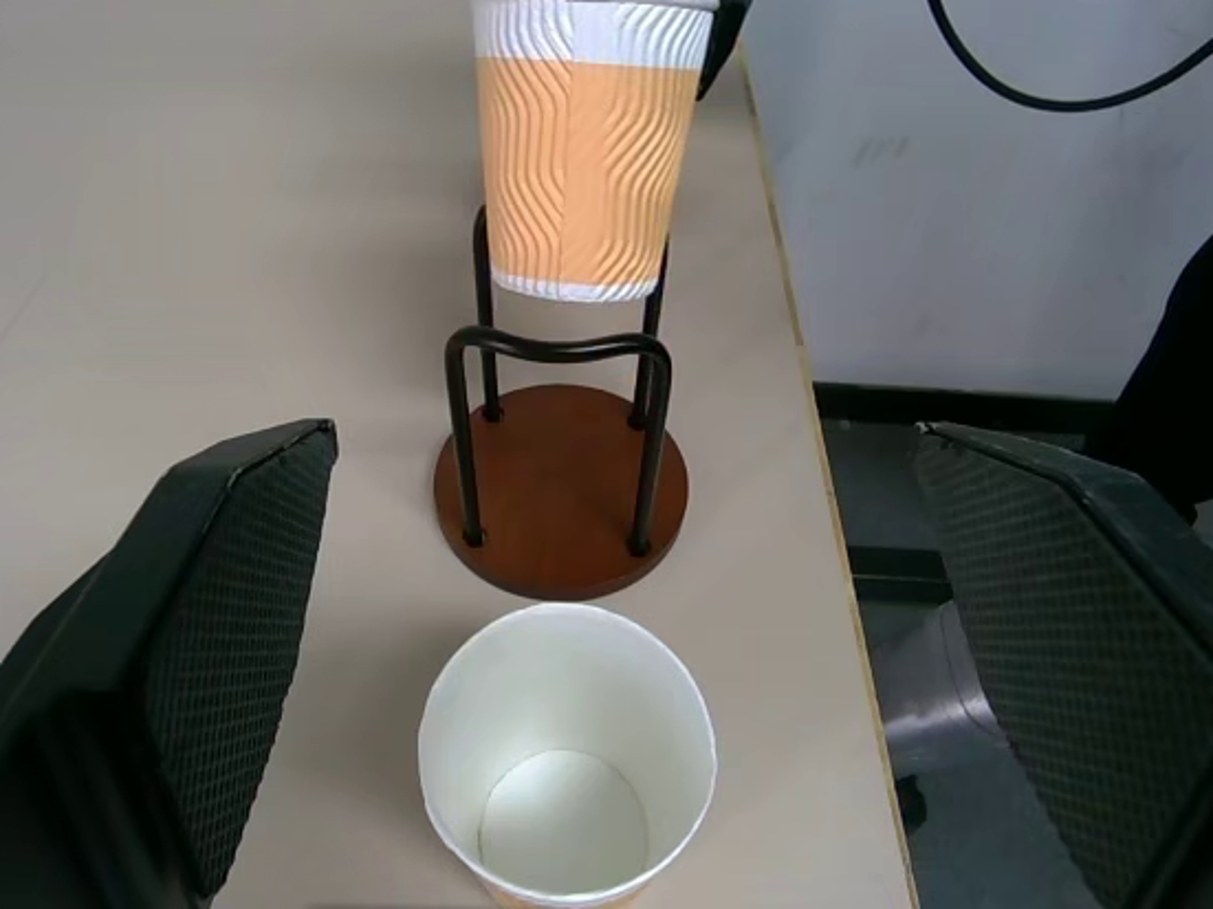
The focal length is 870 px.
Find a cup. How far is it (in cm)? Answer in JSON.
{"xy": [586, 71], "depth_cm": 23.9}
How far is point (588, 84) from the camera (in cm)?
24.1
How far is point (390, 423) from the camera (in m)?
0.39
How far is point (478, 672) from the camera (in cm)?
24.5
